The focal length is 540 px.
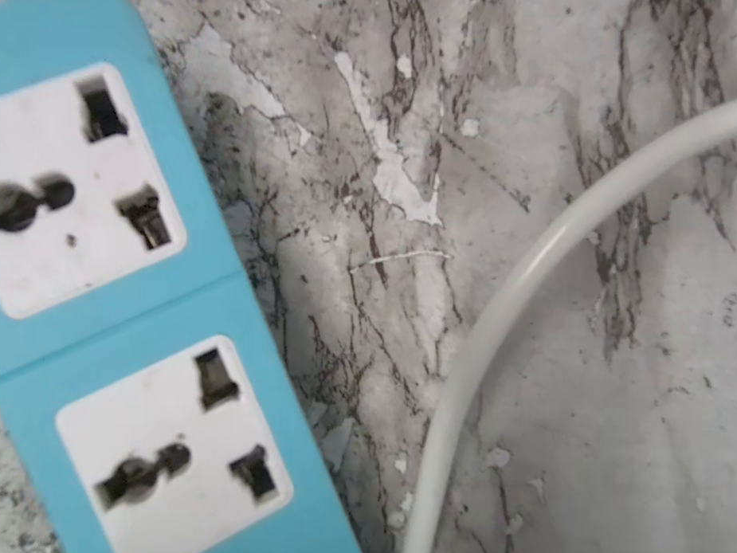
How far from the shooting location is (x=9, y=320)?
8.4 centimetres

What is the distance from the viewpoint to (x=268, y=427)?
0.314ft

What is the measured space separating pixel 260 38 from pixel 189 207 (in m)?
0.063

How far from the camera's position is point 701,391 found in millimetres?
178

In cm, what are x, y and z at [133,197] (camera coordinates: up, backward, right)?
(1.3, -9.3, -4.2)

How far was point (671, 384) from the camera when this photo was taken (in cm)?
17.4

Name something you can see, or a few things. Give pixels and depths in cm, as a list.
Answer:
- light-blue power strip [109, 335]: 8.9 cm

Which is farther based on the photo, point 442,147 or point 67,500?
point 442,147

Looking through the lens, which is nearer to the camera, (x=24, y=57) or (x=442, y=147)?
(x=24, y=57)

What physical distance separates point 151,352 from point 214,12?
8.7 centimetres

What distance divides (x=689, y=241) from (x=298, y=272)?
128 mm

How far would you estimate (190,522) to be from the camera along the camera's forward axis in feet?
0.292

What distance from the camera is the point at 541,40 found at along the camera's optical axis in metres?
0.169

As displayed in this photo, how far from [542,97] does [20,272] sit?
0.144m

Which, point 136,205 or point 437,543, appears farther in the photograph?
point 437,543

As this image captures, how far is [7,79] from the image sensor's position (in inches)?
3.49

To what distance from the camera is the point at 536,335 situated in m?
0.160

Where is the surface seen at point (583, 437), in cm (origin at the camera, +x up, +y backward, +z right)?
(-4.6, -16.2, 6.4)
